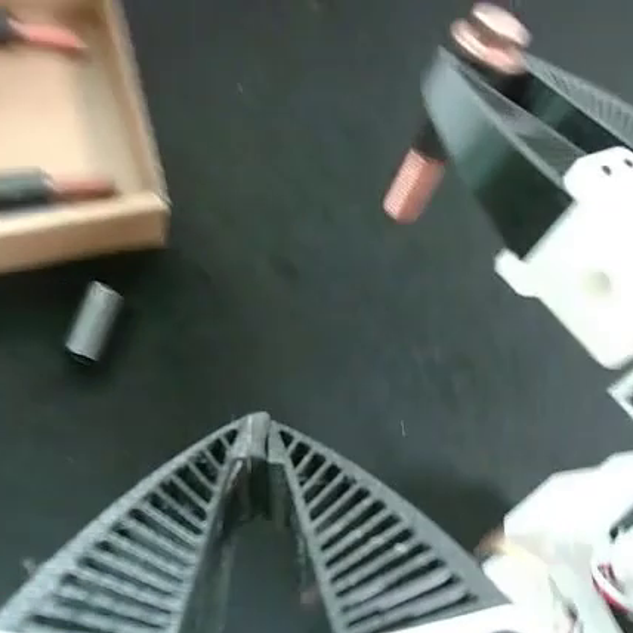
### The loose sleeve seen at (95, 320) and the bench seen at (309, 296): distance, in centimetres?
10.6

### How long is the loose sleeve at its longest point, in centimetres?
3.9

